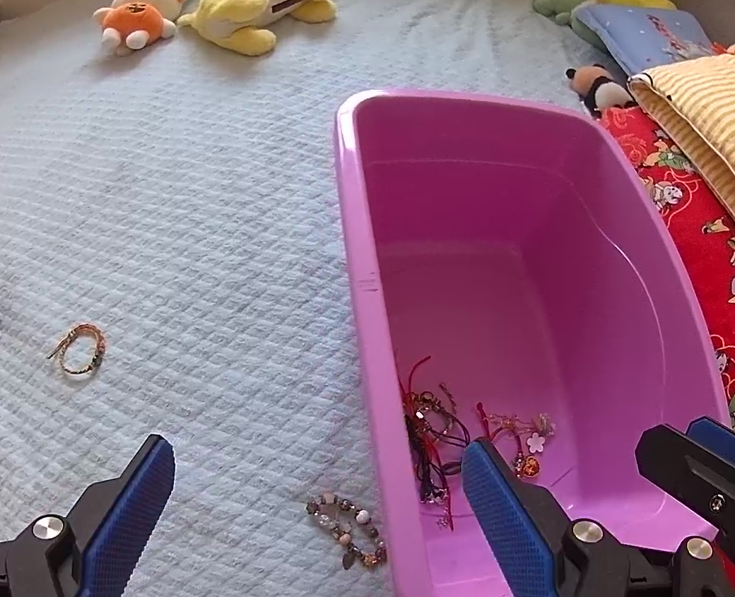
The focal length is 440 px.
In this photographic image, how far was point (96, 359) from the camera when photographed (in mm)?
360

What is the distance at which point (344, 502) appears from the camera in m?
0.338

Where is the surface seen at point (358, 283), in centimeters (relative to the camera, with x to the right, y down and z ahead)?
(-0.5, -0.8, 22.7)

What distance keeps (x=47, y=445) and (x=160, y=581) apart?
0.565 feet

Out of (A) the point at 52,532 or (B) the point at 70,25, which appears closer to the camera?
(A) the point at 52,532

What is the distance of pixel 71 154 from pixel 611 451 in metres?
0.727

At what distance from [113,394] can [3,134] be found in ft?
1.733

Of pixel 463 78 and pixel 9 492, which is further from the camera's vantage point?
pixel 463 78

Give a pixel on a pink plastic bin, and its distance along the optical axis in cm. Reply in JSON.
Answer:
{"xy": [362, 306], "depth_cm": 22.1}

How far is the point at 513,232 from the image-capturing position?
45.8cm

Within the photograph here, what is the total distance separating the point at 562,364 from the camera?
41.4cm

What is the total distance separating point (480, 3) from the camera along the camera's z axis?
0.777 metres

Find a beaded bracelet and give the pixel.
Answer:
(348, 525)

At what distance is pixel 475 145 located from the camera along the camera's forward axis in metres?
0.353

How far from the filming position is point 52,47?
0.602 metres

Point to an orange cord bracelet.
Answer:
[80, 349]

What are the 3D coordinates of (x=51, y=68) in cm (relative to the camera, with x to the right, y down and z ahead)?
(-57.0, -45.1, 56.6)

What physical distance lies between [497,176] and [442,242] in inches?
4.00

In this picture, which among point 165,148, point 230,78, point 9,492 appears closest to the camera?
point 9,492

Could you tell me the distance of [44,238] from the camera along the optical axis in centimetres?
41.3
